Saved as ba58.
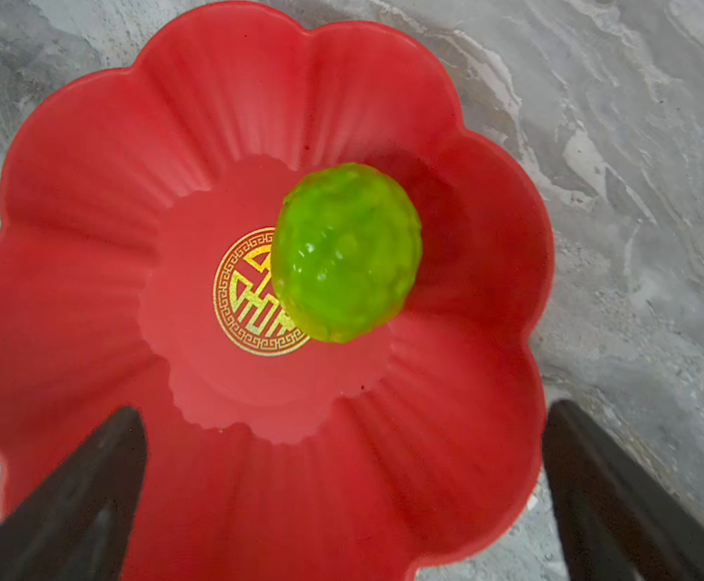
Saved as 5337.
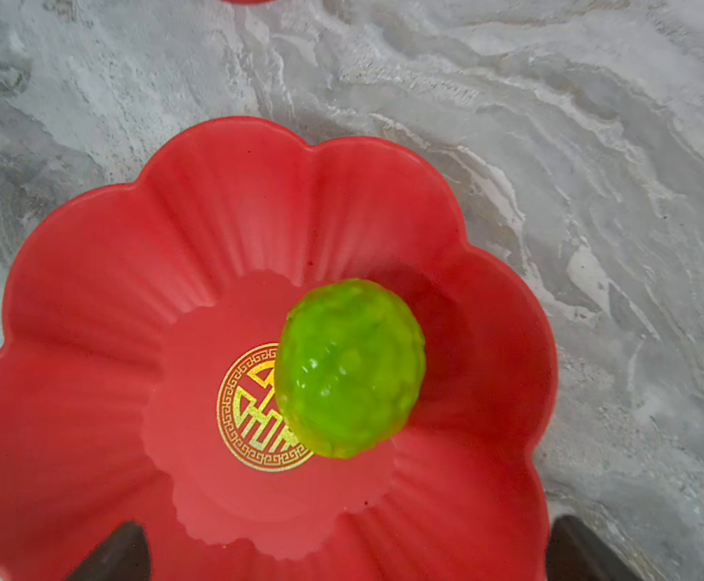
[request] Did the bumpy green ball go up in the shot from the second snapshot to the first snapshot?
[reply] yes
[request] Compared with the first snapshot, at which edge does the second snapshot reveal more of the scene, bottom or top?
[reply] top
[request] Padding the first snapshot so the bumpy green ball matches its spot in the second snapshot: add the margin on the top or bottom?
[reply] top
